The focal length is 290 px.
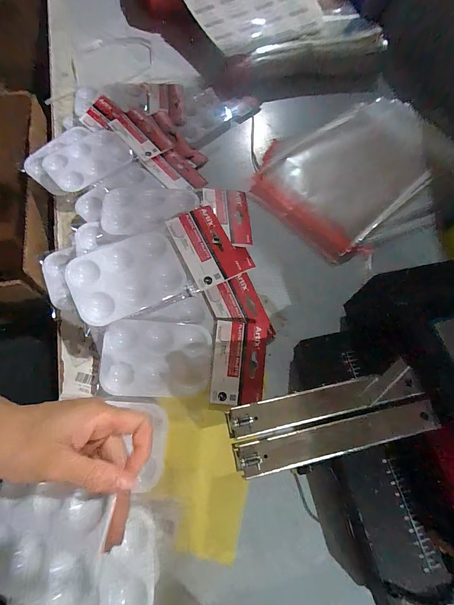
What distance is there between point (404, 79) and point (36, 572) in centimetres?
86.6

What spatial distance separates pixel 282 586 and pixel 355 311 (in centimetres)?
29.5

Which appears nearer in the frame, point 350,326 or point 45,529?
point 45,529

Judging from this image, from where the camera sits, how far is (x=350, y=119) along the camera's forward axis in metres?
0.581

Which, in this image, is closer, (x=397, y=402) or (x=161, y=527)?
(x=397, y=402)

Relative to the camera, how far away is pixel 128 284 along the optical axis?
341mm

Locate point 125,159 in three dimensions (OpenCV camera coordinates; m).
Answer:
(-0.161, -0.227, 0.468)

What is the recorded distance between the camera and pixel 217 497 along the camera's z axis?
323mm

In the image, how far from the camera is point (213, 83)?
584 mm

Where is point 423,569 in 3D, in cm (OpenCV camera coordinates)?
(17.8, 24.2, 26.7)

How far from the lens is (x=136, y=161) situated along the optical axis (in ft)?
1.547

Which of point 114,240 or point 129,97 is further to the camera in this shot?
point 129,97

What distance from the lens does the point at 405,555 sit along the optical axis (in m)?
0.274

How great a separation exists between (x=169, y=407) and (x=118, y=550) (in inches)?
5.25

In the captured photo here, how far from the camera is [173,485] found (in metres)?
0.324

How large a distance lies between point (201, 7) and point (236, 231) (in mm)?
525

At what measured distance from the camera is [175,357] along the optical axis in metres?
0.352

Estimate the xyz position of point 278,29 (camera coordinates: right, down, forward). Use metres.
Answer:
(0.098, -0.523, 0.563)

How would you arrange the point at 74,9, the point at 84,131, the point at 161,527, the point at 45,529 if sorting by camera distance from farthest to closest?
the point at 74,9 → the point at 84,131 → the point at 161,527 → the point at 45,529

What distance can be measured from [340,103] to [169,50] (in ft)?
1.251

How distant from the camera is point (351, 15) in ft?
2.009

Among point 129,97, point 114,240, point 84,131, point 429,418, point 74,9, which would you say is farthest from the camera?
point 74,9

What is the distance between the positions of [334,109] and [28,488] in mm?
733
